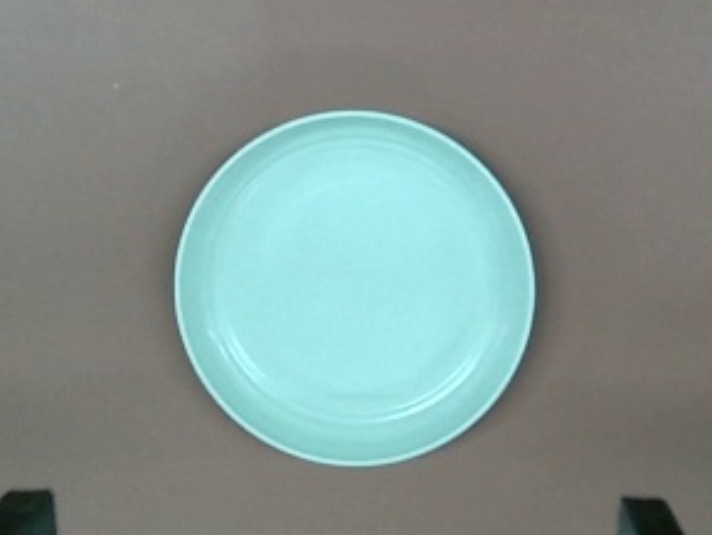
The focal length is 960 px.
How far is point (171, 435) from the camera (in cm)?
56.2
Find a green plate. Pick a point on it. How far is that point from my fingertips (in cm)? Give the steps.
Where the fingertips would meet: at (345, 518), depth: about 16.4 cm
Green plate: at (356, 287), depth: about 54.4 cm
Forward = object depth - fingertip depth = 54.4 - 16.4 = 38.0 cm
Right of the fingertips: about -1.9 cm
Down from the fingertips: about 0.6 cm
Total distance = sqrt(forward^2 + right^2 + down^2) = sqrt(38.0^2 + (-1.9)^2 + 0.6^2) = 38.1 cm
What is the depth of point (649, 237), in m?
0.538
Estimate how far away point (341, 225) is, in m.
0.540
